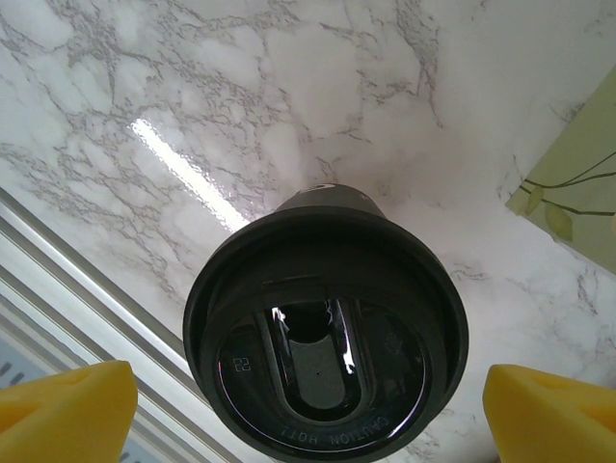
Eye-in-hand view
Q: From the camera's point of view, how much farther is the point at [175, 417] than the point at [26, 240]? Answer in mm. Return JSON.
A: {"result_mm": 36}
Q: which of the point at [105, 180] and the takeout coffee at [325, 367] does the camera see from farther away
Return JSON.
A: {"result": "point at [105, 180]"}
Q: The point at [109, 207] is how far from the camera? Answer in mm. Return JSON.
A: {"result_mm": 226}
Q: How far does the point at [314, 376] lie from the point of view of this shot? Answer in mm. Return JSON.
A: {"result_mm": 106}
Q: Say the depth of the point at [555, 134]. Answer in mm. Return JSON.
A: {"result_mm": 195}
Q: Is the point at [225, 54] less than 400 millimetres away from where the picture was taken? Return JSON.
A: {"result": true}
